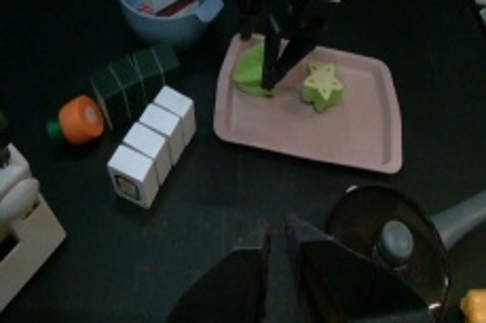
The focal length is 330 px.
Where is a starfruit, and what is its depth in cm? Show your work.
Position in the image: (324, 87)
Edges: (305, 82), (342, 93)
Apparent size = sqrt((342 - 305)^2 + (93 - 82)^2) = 39 px
Real size: about 4.2 cm
Depth = focal length * real size / apparent size = 330 * 4.2 / 39 = 35.5 cm
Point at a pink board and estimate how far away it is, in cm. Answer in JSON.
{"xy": [358, 127], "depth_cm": 38.2}
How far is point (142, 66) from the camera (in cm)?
34.7
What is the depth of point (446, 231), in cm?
29.1
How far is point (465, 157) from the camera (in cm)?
38.4
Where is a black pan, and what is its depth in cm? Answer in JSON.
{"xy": [391, 239], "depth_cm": 25.3}
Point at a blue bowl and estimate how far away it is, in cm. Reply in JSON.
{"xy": [165, 30], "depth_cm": 36.6}
